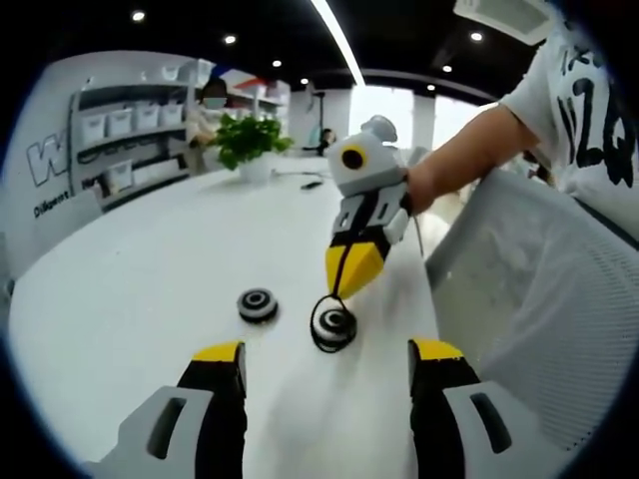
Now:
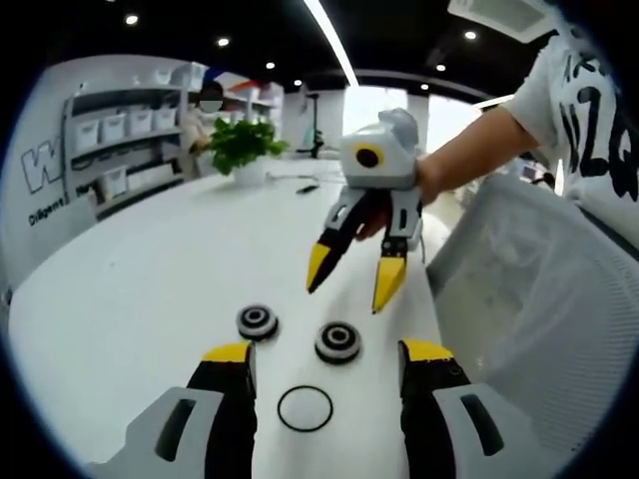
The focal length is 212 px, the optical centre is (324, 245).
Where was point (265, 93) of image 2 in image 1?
[271, 91]
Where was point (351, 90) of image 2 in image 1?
[358, 89]
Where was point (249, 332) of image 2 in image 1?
[249, 314]
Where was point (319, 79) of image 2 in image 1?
[326, 78]
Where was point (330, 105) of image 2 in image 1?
[337, 104]
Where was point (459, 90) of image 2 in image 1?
[465, 91]
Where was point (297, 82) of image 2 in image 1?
[303, 80]
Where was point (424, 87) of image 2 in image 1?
[431, 87]
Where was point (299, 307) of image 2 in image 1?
[299, 294]
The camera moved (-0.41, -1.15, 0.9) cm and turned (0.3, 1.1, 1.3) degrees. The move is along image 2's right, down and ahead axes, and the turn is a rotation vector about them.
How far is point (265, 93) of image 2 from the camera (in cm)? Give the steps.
Match in image 1: (271, 91)
Lens distortion: too large to triangulate
Estimated depth: about 325.9 cm
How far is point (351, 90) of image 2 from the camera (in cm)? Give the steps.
Match in image 1: (358, 89)
Lens distortion: too large to triangulate
Estimated depth: about 393.0 cm
